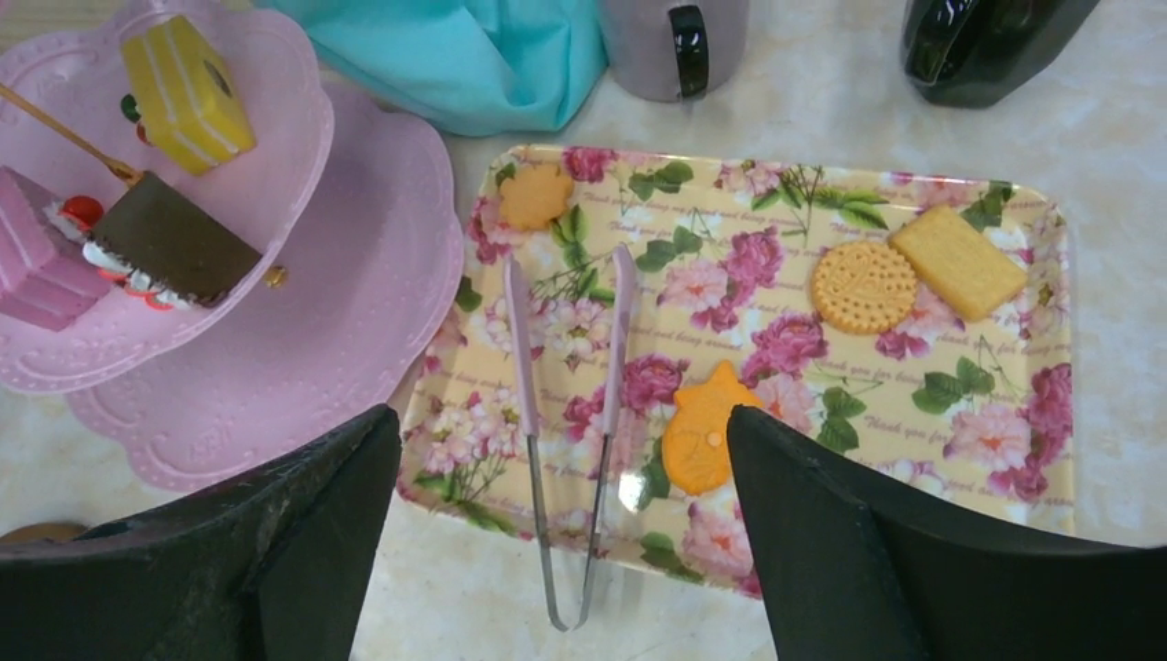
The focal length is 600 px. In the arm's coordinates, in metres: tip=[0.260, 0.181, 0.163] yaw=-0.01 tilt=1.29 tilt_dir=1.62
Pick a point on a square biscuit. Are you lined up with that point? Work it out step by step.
Square biscuit: at (966, 269)
Going straight down, the gripper lands at: (636, 501)
Error right in the image ≈ 0.163 m
Error up in the image ≈ 0.101 m
Image right, in the arm's axes = (cos(yaw), sin(yaw)) = (cos(-0.01), sin(-0.01)) = (1.000, -0.010)
Image up, in the arm's axes = (-sin(yaw), cos(yaw)) = (0.010, 1.000)
Move = error right × image right + error up × image up = 0.163 × (1.000, -0.010) + 0.101 × (0.010, 1.000) = (0.164, 0.099) m
Goal = tip + move = (0.260, 0.181) + (0.164, 0.099) = (0.424, 0.280) m
Length of the move = √(0.164² + 0.099²) = 0.192 m
Lined up (within 0.02 m)? 0.192 ≥ 0.02, so no
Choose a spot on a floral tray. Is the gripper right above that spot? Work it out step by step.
Floral tray: at (933, 398)
Going straight down, the gripper lands at: (636, 501)
Error right in the image ≈ 0.139 m
Error up in the image ≈ 0.041 m
Image right, in the arm's axes = (cos(yaw), sin(yaw)) = (cos(-0.01), sin(-0.01)) = (1.000, -0.010)
Image up, in the arm's axes = (-sin(yaw), cos(yaw)) = (0.010, 1.000)
Move = error right × image right + error up × image up = 0.139 × (1.000, -0.010) + 0.041 × (0.010, 1.000) = (0.139, 0.040) m
Goal = tip + move = (0.260, 0.181) + (0.139, 0.040) = (0.399, 0.221) m
Length of the move = √(0.139² + 0.040²) = 0.145 m
Lined up (within 0.02 m)? 0.145 ≥ 0.02, so no
